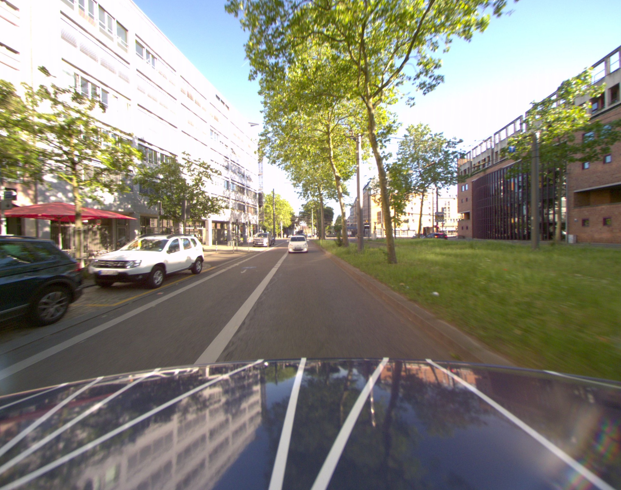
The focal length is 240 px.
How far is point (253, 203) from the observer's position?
48405mm

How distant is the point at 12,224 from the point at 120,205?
6239 millimetres

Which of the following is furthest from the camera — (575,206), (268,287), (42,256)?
(575,206)

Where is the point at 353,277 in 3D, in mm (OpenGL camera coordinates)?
(1494, -1128, -8735)

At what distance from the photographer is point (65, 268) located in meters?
4.71

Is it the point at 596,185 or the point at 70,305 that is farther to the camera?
the point at 596,185

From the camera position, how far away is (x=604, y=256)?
35.4ft

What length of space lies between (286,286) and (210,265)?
24.0 ft

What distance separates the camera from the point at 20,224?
16.2m

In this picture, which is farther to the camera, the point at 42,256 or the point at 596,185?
the point at 596,185

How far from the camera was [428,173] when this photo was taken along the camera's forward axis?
28.2 m

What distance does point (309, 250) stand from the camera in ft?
77.9

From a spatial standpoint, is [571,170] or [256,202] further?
[256,202]

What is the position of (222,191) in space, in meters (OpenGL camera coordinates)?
(-13.65, 8.25, -36.73)

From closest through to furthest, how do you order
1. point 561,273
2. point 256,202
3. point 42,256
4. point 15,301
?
point 15,301
point 42,256
point 561,273
point 256,202

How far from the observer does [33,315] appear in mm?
4043

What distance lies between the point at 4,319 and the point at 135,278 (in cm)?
305

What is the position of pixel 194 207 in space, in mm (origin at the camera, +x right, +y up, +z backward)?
(-10671, 3410, -21928)

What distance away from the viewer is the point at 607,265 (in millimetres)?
9825

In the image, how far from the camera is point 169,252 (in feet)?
28.9

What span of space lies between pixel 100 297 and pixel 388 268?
9.13 m

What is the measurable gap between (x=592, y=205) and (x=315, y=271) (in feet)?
118

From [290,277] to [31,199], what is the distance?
1809 cm
